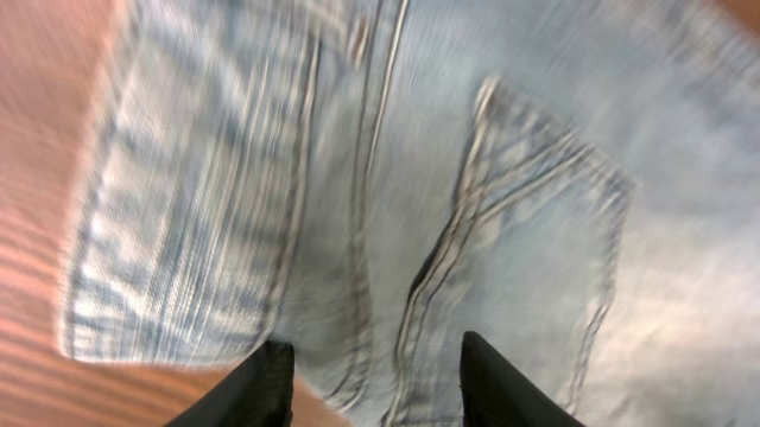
<question>Would moving the gripper 3 centimeters in its pointing direction leave it still before the jeans seen at [394, 173]? Yes or no?</question>
<answer>yes</answer>
<question>Determine, in the wrist camera frame, whether the TCP must shift up or down to point straight at the jeans seen at [394, 173]. Answer in a sentence.</question>
<answer>Move the hand up.</answer>
